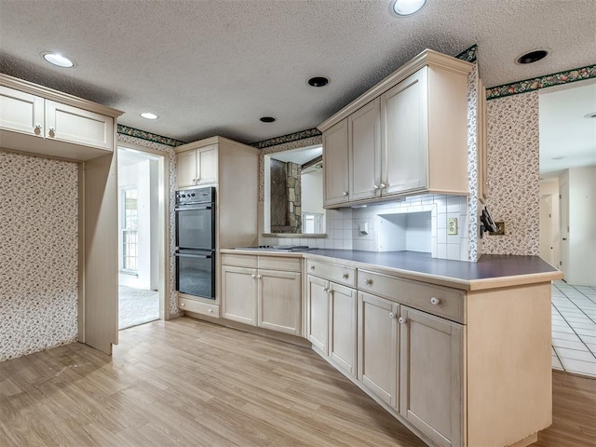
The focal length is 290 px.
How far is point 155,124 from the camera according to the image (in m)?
3.20

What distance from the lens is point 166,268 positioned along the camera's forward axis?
3.59m

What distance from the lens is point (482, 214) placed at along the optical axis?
2.01m

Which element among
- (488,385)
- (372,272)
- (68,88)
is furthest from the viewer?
(68,88)

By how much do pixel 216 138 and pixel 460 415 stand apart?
317cm

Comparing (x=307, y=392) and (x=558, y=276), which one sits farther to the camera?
(x=307, y=392)

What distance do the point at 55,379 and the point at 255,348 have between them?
1.51 m

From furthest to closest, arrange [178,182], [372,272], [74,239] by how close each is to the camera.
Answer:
[178,182]
[74,239]
[372,272]

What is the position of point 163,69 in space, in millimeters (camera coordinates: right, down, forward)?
(-971, -1112, 2109)

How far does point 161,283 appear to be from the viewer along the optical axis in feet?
11.8

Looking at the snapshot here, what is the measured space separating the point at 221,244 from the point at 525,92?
3127mm

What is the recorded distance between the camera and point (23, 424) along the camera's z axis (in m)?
1.66

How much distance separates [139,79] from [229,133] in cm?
135

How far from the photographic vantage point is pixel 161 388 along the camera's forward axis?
6.65 feet

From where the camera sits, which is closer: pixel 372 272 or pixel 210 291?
pixel 372 272

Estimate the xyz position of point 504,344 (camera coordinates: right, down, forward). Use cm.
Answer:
(94, 55, 133)

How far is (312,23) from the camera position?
64.5 inches

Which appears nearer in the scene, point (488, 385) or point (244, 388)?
point (488, 385)

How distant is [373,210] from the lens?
276 centimetres

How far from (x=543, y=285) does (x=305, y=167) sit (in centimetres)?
316

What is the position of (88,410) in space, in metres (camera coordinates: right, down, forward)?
(-1.28, 1.14, 1.78)

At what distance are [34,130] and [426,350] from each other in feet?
9.53

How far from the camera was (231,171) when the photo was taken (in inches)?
137
